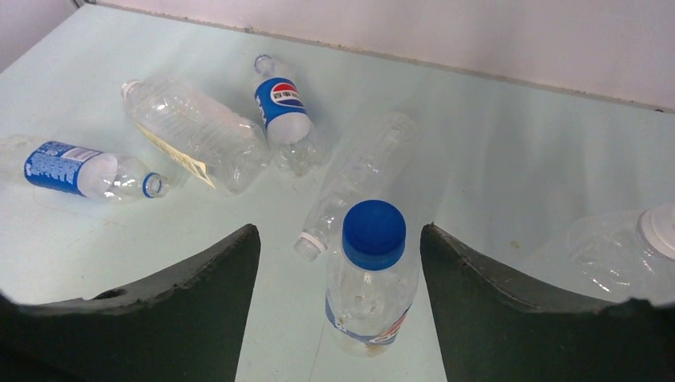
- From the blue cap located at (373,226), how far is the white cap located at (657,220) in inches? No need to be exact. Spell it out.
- Six inches
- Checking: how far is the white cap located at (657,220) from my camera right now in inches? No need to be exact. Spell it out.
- Seven inches
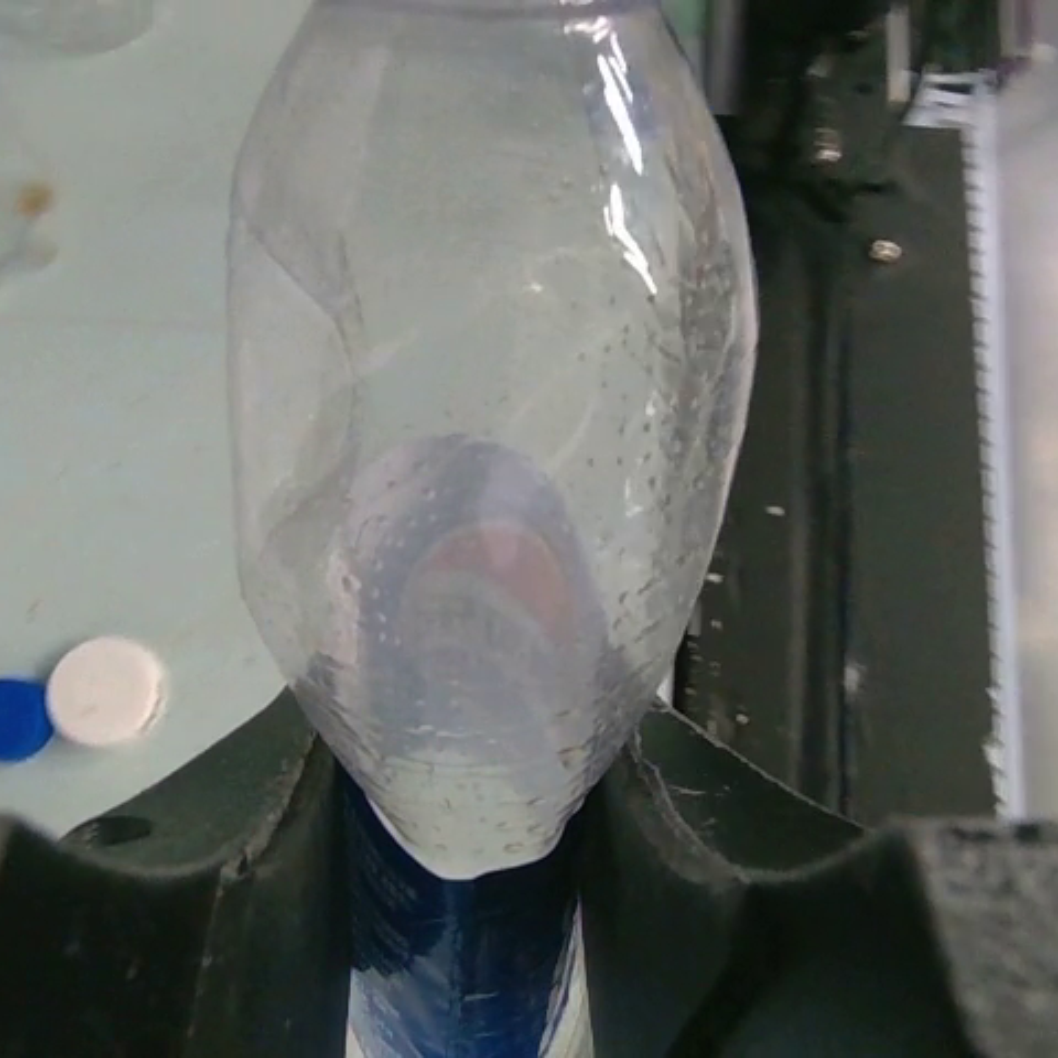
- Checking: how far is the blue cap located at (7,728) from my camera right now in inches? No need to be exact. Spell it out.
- Thirteen inches
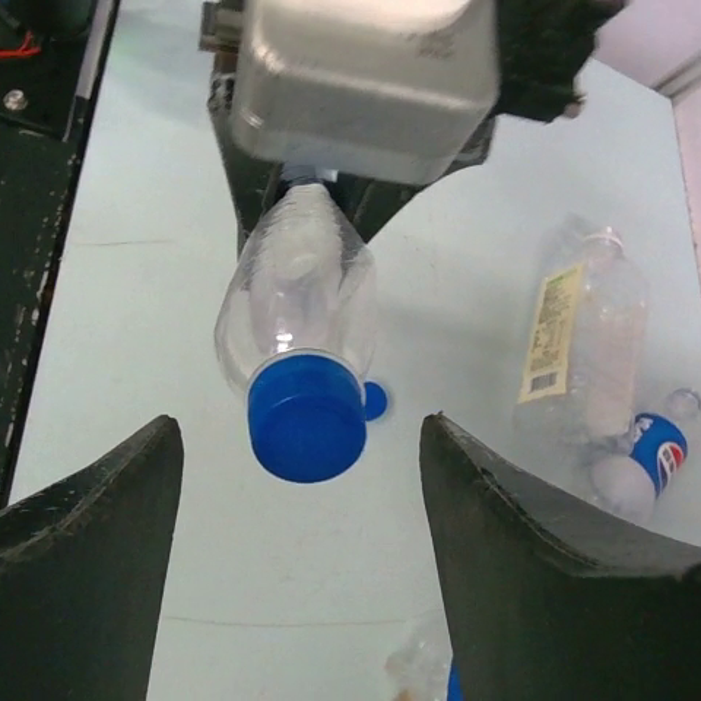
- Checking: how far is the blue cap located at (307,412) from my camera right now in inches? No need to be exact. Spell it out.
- Six inches
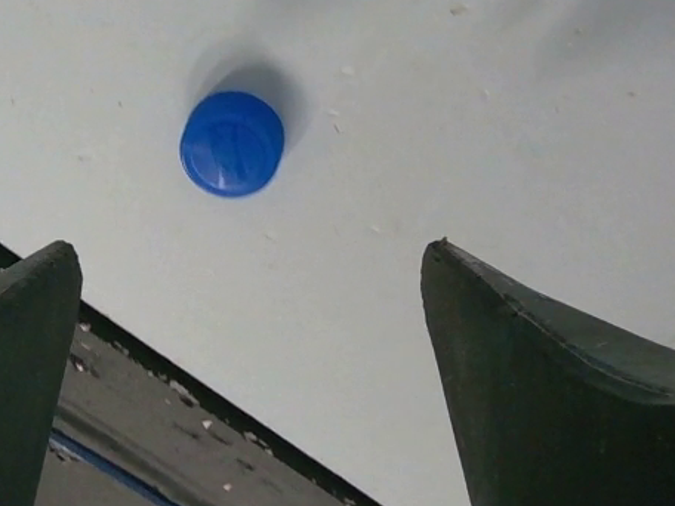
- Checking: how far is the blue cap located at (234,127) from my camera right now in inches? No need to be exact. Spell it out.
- Seven inches
